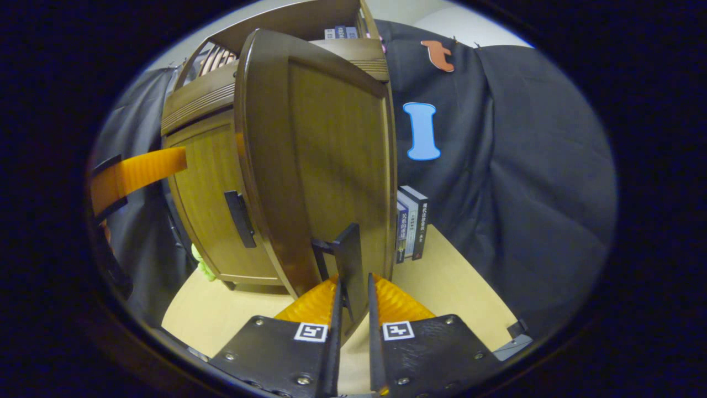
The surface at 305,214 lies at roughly 136 millimeters from the camera.
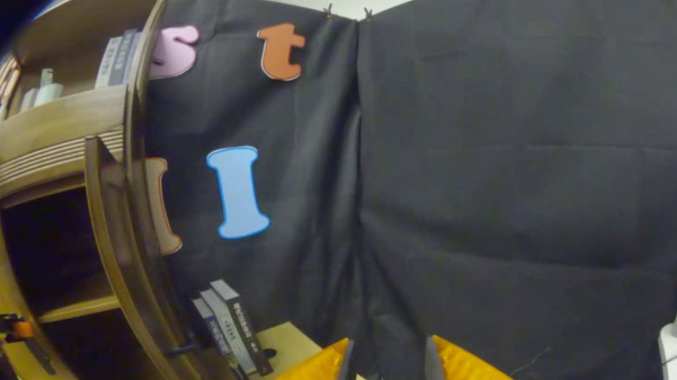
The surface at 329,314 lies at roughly 913 millimeters from the camera.
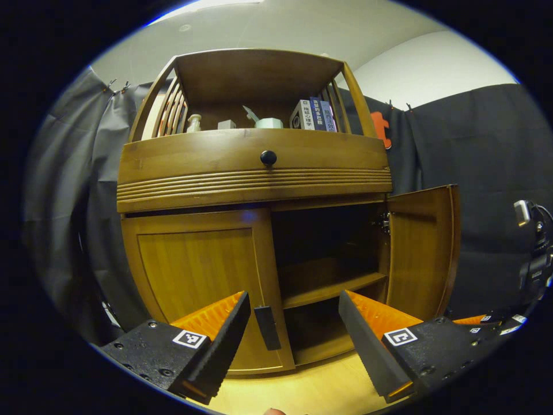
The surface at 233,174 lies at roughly 281 millimeters from the camera.
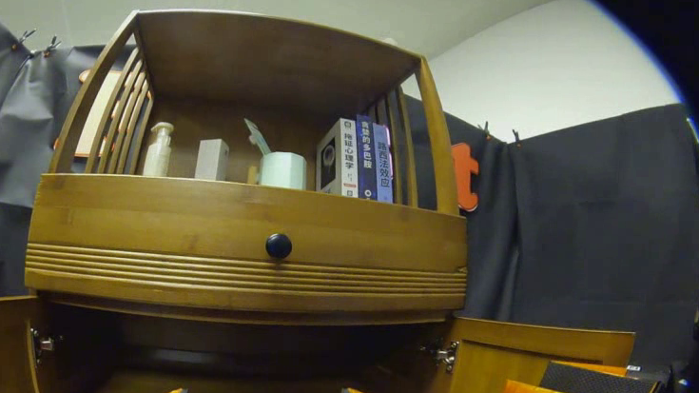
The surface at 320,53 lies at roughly 545 millimeters from the camera.
